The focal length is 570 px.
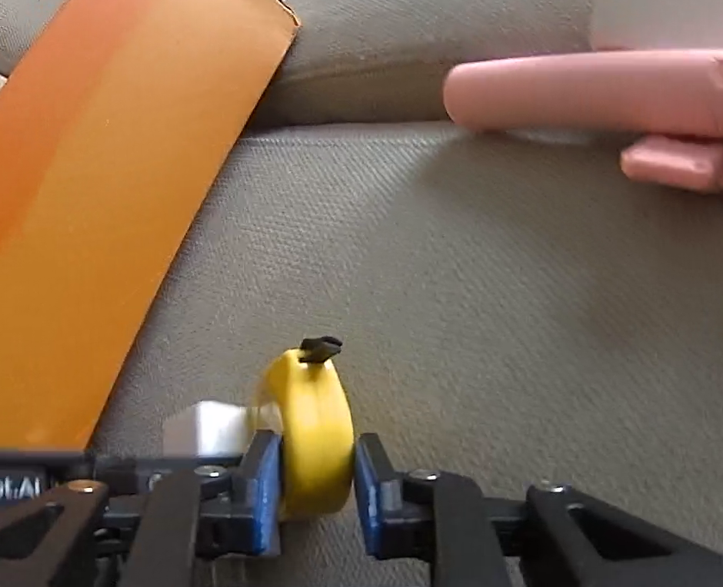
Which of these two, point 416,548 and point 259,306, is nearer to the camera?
point 416,548

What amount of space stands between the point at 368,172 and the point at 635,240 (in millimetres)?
123

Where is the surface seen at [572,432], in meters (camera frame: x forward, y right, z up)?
(0.151, 0.060, -0.039)

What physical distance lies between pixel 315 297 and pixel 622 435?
129 mm

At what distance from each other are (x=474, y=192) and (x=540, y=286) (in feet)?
0.167

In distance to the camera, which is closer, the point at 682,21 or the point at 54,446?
the point at 682,21

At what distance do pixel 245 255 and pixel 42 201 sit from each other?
0.098m

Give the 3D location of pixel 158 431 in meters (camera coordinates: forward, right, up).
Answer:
(0.242, -0.091, -0.062)

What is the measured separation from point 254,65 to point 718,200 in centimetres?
24.1

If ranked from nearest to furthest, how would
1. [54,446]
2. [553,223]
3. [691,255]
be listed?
[691,255]
[553,223]
[54,446]

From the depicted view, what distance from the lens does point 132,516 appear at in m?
0.080

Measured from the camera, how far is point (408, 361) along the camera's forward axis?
0.191m

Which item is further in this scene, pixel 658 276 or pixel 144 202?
pixel 144 202

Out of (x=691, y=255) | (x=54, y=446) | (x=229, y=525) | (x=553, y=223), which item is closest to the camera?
(x=229, y=525)

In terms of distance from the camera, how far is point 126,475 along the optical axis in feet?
0.467

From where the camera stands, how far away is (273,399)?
14.4 centimetres

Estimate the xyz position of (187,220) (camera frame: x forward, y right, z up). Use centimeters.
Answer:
(27.5, -8.6, 3.7)

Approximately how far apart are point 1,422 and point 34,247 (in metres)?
0.079

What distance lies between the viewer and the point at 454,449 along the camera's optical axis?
0.552 ft

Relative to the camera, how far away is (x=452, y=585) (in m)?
0.062

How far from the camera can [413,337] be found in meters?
0.195

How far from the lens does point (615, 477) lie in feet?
0.455

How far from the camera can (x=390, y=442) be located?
0.180 metres
